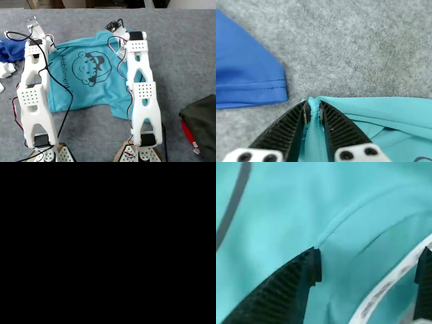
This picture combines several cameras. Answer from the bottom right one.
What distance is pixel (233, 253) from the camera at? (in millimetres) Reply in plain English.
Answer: Its depth is about 132 mm.
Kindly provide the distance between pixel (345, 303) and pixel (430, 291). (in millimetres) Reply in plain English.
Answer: It comes to 56 mm.
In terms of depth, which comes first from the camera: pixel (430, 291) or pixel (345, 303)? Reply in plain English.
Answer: Pixel (430, 291), it seems.
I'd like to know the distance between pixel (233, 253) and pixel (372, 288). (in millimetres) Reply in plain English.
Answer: Roughly 77 mm in a straight line.
